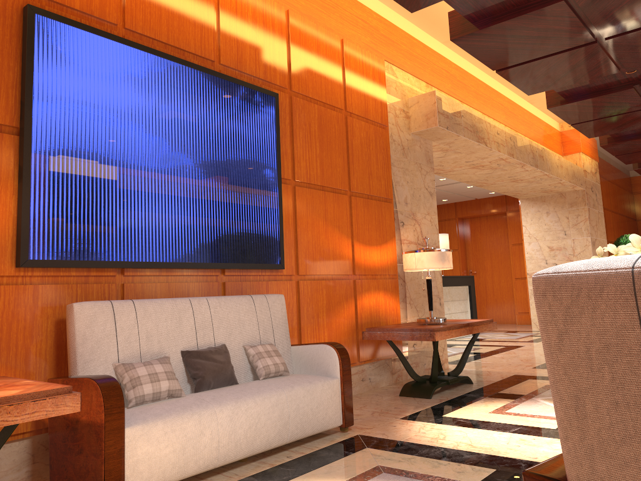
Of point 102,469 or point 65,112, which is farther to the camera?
point 65,112

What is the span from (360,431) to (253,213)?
1.73 meters

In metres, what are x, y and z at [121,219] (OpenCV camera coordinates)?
(-1.20, 0.01, 3.35)

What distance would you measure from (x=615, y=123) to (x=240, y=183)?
6.73m

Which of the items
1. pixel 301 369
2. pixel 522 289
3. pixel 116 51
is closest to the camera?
pixel 116 51

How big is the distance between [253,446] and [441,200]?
10.4m

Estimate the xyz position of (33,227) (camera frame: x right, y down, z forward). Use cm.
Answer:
(-153, 5, 295)

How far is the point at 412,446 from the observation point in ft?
10.9

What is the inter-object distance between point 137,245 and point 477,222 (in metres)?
11.9

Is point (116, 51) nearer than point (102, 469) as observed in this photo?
No

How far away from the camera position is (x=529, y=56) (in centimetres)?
580

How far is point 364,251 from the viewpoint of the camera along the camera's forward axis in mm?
5383

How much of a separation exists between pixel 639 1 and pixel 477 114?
2582mm

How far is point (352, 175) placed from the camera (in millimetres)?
5373

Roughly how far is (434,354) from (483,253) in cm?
970

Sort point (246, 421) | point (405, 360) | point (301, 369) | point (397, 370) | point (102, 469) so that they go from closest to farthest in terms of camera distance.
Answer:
point (102, 469), point (246, 421), point (301, 369), point (405, 360), point (397, 370)

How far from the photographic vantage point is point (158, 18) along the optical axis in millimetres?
3813

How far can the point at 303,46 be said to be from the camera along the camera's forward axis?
5.02 m

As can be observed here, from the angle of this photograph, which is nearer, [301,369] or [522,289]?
[301,369]

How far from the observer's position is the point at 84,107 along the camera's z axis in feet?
10.7

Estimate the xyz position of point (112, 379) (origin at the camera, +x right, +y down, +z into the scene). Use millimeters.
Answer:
(-953, 739, 2547)

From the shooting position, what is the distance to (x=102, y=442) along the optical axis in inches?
94.8

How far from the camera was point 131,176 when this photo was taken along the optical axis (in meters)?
3.44
